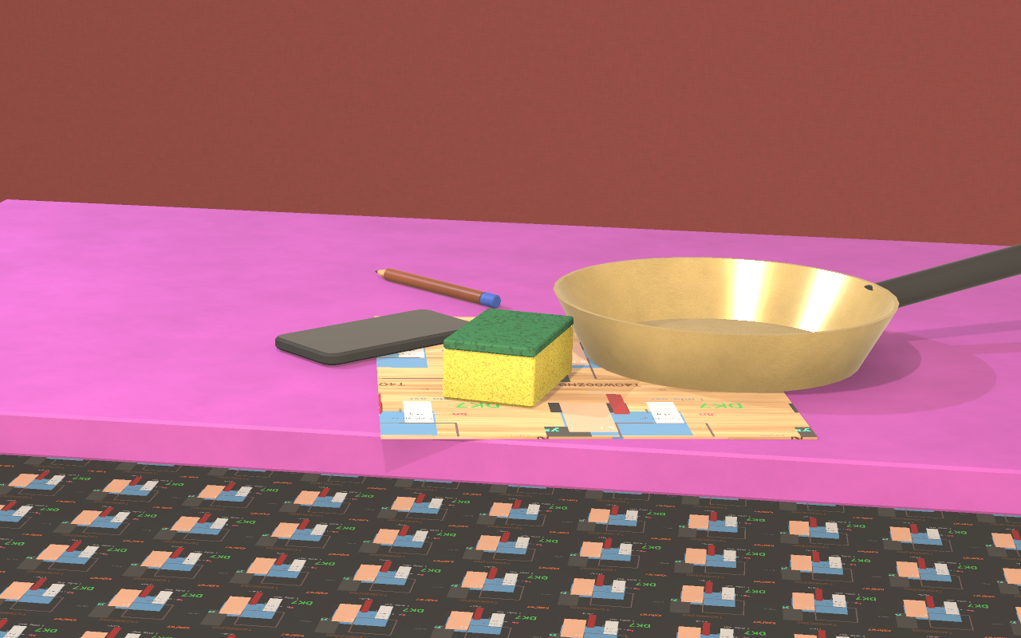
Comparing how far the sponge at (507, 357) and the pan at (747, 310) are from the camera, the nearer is the sponge.
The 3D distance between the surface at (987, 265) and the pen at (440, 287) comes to 1.4 feet.
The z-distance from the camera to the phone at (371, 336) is 4.7 feet.
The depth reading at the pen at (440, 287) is 5.3 feet.
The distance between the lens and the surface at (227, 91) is 14.9 feet.
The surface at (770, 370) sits 4.4 feet from the camera.
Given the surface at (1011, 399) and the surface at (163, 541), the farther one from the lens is the surface at (163, 541).
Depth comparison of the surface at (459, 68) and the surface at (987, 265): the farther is the surface at (459, 68).
